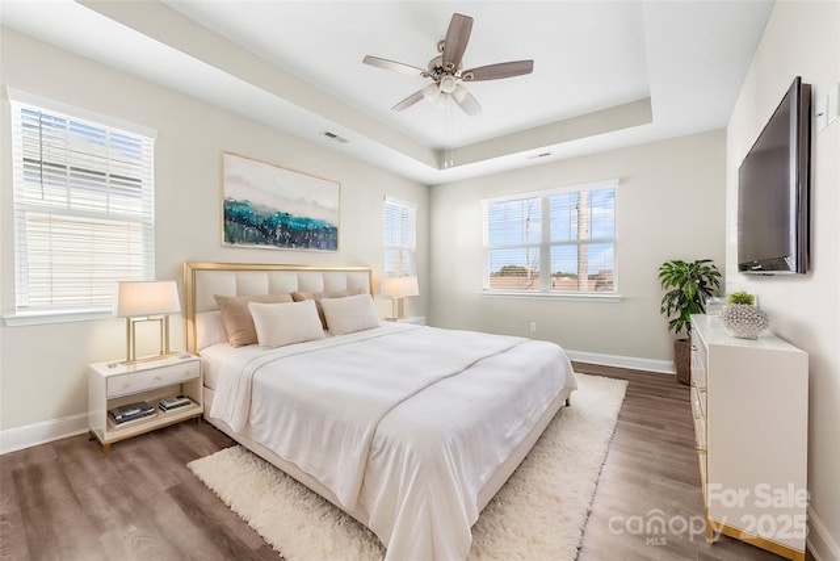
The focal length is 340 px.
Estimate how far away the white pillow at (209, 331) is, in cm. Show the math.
Edge pixels: (198, 313), (198, 352)
Actual size ≈ 33.5 cm
Size in the image = 352 - 313 = 39 px
Depth = focal length * actual size / size in the image = 340 * 33.5 / 39 = 292.1 cm
